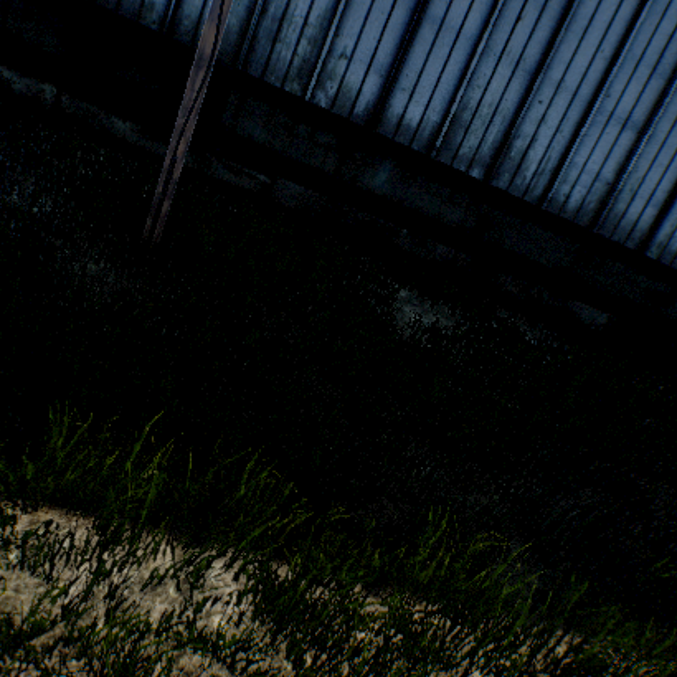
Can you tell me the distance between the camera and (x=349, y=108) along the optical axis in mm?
10739

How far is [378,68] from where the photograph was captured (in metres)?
10.6

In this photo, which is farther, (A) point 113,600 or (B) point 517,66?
(B) point 517,66

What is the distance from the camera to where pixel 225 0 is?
5.33 m

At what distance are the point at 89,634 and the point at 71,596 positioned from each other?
257 mm

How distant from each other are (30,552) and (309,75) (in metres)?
9.89

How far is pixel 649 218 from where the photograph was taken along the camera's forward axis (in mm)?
12943

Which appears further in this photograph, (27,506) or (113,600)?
(27,506)

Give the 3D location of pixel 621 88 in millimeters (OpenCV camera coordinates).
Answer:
(5960, -5361, 11772)

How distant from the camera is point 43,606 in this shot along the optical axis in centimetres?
276

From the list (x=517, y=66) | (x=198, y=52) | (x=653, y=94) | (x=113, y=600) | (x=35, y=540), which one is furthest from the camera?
(x=653, y=94)

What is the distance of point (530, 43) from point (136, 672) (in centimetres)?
1242

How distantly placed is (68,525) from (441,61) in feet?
35.4

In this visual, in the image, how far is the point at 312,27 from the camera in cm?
1011

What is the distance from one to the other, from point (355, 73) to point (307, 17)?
53.8 inches

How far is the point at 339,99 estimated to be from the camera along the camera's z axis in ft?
34.9

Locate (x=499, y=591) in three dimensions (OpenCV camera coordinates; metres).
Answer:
(1.24, 1.99, 4.31)

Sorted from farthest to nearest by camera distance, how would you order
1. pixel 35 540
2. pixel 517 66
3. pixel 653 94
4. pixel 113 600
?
pixel 653 94 → pixel 517 66 → pixel 35 540 → pixel 113 600

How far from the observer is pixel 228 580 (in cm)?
367

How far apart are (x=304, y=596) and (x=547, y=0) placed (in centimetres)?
1202

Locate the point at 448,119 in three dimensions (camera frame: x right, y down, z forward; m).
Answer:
(2.20, -4.54, 11.11)

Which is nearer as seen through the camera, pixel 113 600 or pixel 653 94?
pixel 113 600

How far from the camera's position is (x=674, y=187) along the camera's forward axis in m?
12.8
